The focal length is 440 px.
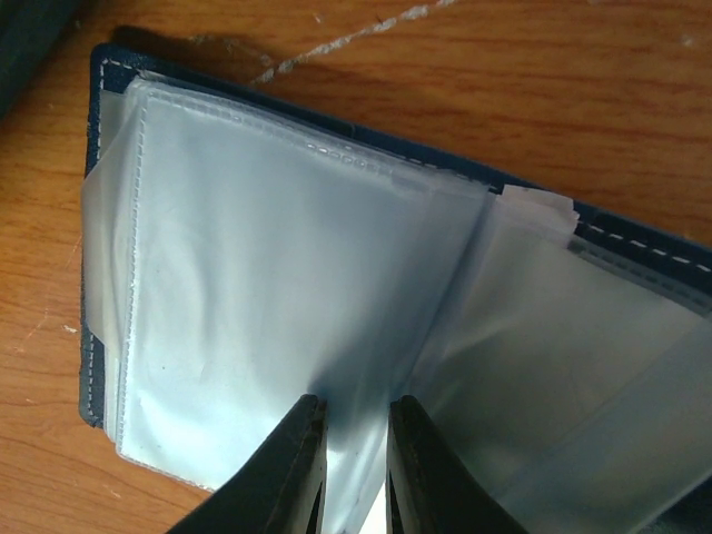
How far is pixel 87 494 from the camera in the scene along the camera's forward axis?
148 mm

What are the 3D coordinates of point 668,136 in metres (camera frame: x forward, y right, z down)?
(0.070, 0.051, -0.021)

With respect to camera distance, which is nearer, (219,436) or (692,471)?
(692,471)

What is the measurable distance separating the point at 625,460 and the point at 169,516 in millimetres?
133

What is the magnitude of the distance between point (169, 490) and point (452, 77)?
140 millimetres

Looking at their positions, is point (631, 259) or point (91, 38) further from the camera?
point (91, 38)

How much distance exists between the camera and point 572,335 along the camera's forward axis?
77 millimetres

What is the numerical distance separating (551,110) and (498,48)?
1.4 cm

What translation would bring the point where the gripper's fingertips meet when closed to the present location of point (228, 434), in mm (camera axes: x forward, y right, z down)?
(4, -31, 6)

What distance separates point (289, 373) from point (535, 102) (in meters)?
0.07

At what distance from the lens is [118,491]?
142 mm

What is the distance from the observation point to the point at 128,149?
8.0 centimetres

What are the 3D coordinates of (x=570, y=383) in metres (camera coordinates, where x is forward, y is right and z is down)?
(0.080, 0.039, 0.022)

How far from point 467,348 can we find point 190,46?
0.08 meters

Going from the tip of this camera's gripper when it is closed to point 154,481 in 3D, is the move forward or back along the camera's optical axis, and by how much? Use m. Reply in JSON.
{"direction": "forward", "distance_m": 0.040}

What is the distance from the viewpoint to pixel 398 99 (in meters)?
0.08

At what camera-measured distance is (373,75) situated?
0.261 ft

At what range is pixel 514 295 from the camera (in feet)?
0.25

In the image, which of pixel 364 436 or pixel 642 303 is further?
pixel 364 436

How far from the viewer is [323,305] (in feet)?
0.27

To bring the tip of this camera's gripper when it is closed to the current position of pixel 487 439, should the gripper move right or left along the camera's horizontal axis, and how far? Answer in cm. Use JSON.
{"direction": "right", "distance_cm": 2.5}

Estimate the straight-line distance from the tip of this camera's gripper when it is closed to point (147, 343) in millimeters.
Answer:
50

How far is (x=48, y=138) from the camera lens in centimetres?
10.4

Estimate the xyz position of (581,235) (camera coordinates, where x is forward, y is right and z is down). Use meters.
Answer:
(0.071, 0.037, -0.005)

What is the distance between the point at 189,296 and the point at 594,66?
0.09 metres
